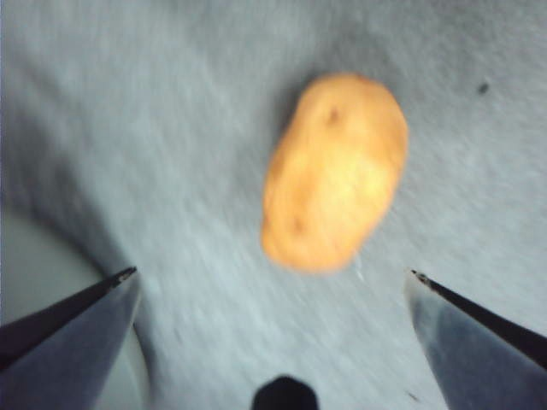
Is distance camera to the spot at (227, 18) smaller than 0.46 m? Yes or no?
yes
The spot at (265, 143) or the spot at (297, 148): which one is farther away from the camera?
spot at (265, 143)
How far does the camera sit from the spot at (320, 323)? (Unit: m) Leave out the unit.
0.252
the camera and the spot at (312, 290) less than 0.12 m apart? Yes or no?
no
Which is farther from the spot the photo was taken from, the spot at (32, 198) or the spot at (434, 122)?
spot at (32, 198)
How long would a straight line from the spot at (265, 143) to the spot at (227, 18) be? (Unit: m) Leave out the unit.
0.068
